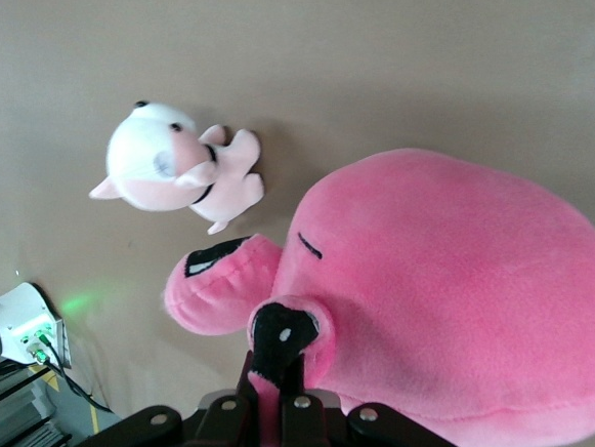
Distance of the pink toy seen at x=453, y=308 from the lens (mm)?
Looks like 174 mm.
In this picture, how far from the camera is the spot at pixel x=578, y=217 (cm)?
Approximately 21.2 cm.
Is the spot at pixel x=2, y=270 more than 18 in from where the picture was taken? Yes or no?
Yes
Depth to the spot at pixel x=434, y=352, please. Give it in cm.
16.7 cm.
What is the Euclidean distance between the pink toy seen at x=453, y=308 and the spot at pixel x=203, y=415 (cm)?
It's about 11.4 cm.
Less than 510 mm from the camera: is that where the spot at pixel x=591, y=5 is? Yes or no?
Yes
